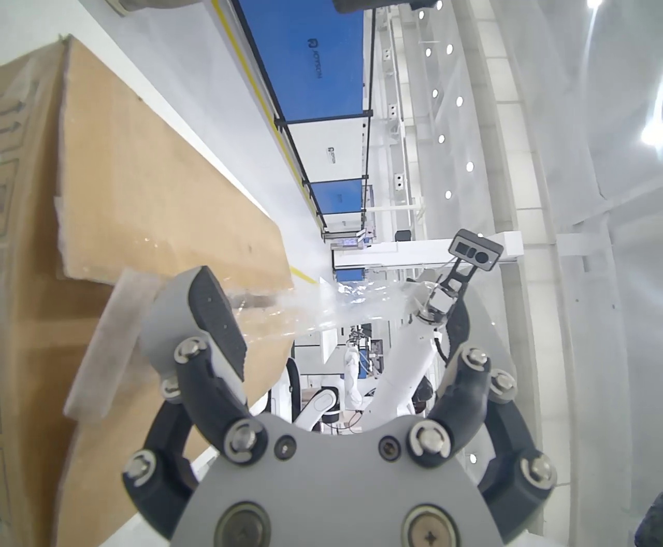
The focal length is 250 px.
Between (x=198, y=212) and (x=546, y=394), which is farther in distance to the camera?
(x=546, y=394)

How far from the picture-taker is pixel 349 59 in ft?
6.986

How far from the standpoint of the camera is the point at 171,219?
5.86 inches

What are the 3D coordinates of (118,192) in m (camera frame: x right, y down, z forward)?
(-0.107, -0.039, 0.115)

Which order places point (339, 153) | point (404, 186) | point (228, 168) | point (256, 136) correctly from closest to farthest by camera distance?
point (228, 168) < point (256, 136) < point (339, 153) < point (404, 186)

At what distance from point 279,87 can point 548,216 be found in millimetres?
4711

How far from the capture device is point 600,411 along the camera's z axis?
11.446ft

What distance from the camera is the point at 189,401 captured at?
6.5cm

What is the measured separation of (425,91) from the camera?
233.42 inches

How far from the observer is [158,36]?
3.551 feet

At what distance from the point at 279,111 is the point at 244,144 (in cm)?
93.6

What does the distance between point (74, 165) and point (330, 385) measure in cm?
209.8

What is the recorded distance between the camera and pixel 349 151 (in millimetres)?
3361

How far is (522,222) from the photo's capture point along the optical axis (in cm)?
425.5

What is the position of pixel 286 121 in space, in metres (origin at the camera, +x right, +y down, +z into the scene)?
(-0.600, -1.746, 2.790)

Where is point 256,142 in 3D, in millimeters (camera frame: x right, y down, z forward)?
(-767, -1230, 2286)

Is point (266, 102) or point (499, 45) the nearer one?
point (266, 102)

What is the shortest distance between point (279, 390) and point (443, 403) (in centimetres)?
192.8

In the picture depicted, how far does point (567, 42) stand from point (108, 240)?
585.4 cm

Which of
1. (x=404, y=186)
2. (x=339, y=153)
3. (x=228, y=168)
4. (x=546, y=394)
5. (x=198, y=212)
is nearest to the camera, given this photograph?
(x=198, y=212)

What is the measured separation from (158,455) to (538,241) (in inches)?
216.62

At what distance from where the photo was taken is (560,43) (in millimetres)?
3297

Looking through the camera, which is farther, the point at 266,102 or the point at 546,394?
the point at 546,394
